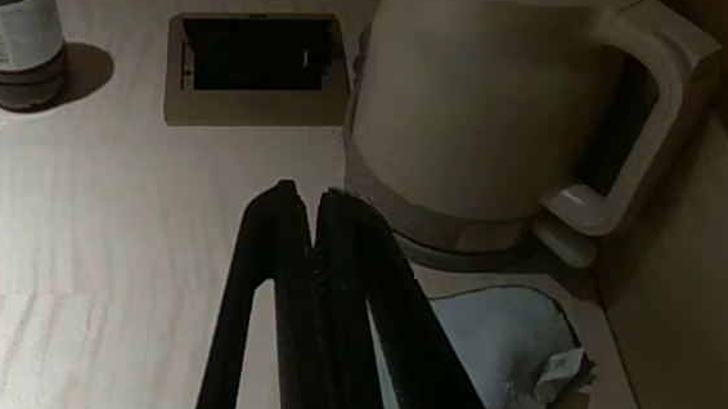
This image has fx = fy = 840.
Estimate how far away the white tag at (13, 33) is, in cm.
56.0
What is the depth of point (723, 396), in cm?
38.4
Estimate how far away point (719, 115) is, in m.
0.380
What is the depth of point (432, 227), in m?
0.488
